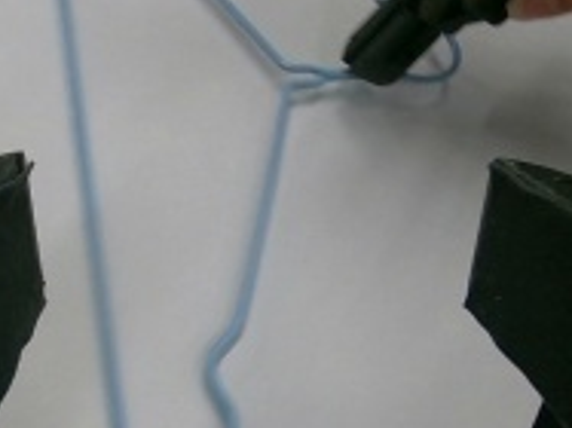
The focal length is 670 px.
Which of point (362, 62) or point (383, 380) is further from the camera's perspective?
point (362, 62)

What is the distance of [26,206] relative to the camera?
0.334 ft

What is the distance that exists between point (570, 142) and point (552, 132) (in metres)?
0.01

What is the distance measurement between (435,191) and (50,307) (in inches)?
7.25

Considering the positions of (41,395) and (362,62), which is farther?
(362,62)

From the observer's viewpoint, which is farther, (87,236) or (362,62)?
(362,62)

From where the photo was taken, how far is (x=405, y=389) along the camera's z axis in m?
0.26

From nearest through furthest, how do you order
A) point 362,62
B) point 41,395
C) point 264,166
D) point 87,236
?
point 41,395 < point 87,236 < point 264,166 < point 362,62

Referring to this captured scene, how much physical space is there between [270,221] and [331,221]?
2.8 centimetres

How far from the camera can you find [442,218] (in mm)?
314

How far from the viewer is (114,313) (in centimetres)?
23.9

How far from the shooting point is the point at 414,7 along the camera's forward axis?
1.031 feet

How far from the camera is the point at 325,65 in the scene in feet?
1.15

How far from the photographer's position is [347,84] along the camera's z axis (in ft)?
1.14

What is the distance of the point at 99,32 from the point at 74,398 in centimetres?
18.0

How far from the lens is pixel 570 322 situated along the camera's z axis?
9.4cm

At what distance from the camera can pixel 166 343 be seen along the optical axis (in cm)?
23.9

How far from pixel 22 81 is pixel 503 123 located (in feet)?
0.79

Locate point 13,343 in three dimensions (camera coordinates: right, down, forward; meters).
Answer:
(-0.041, 0.020, 0.096)

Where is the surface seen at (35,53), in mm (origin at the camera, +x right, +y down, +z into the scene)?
(-114, -73, 297)

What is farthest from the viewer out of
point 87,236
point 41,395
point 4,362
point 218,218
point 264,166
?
point 264,166

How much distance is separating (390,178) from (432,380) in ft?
0.32

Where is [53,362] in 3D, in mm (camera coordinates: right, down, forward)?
(-81, 52, 222)
